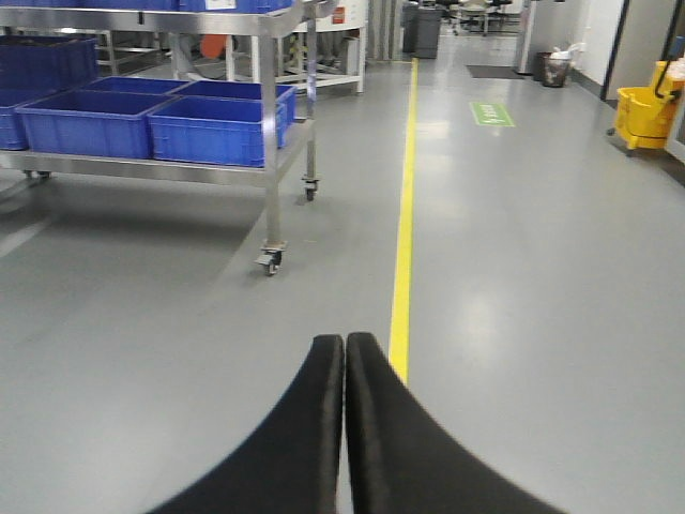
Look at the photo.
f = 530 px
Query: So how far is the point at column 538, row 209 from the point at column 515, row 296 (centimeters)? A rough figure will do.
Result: 86
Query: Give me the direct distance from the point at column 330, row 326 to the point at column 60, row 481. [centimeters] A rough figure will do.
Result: 83
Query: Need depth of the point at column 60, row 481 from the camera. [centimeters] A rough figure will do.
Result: 118
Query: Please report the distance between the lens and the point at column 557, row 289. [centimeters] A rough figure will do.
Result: 195
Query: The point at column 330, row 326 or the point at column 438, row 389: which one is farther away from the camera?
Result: point at column 330, row 326
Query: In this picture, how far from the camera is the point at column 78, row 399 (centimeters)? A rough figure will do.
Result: 140
